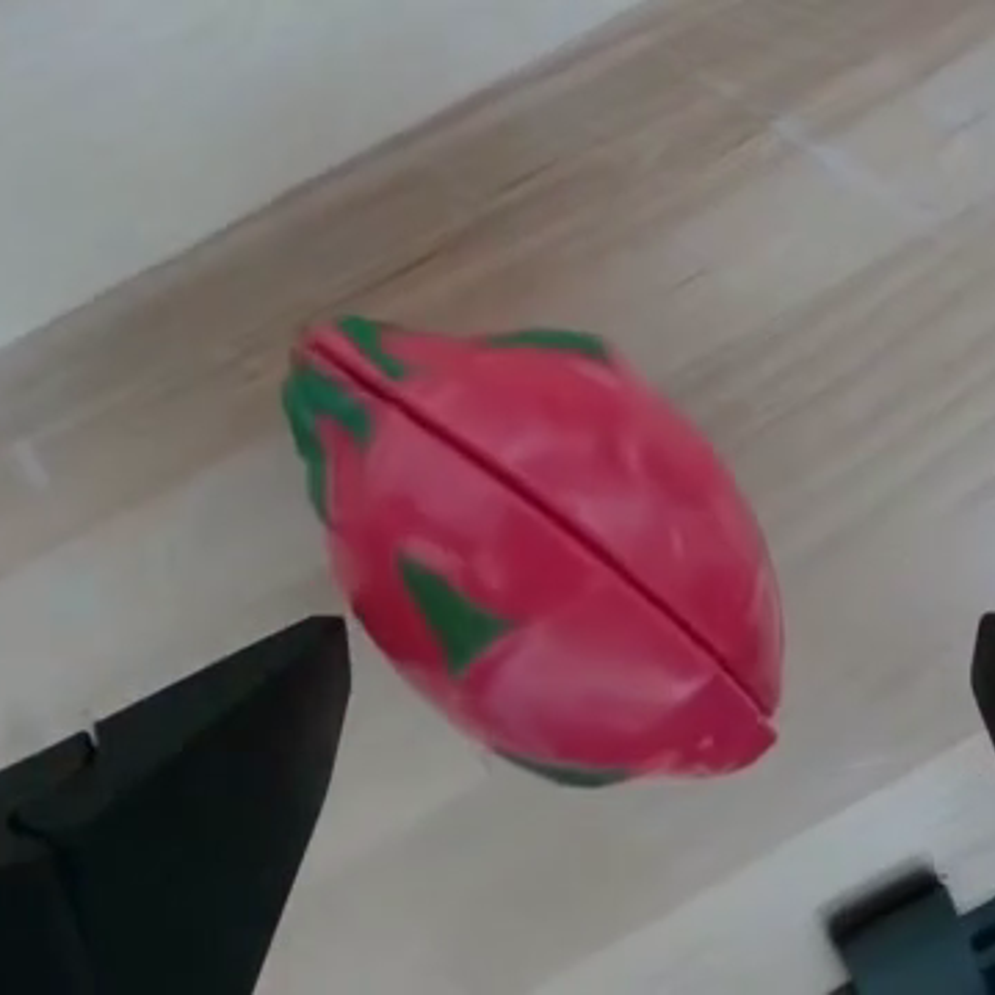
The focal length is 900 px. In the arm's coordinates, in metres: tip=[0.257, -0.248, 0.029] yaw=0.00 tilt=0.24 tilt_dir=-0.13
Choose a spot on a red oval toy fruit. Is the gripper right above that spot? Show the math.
Red oval toy fruit: at (545, 543)
Spot straight below the gripper: (601, 551)
Error right in the image ≈ -0.017 m
Error up in the image ≈ 0.023 m
Image right, in the arm's axes = (cos(yaw), sin(yaw)) = (cos(0.00), sin(0.00)) = (1.000, 0.000)
Image up, in the arm's axes = (-sin(yaw), cos(yaw)) = (0.000, 1.000)
Move = error right · image right + error up · image up = -0.017 · (1.000, 0.000) + 0.023 · (0.000, 1.000) = (-0.017, 0.023) m
Goal = tip + move = (0.257, -0.248) + (-0.017, 0.023) = (0.240, -0.225) m
Distance to move = √((-0.017)² + 0.023²) = 0.029 m
Lined up (within 0.02 m)? 0.029 ≥ 0.02, so no
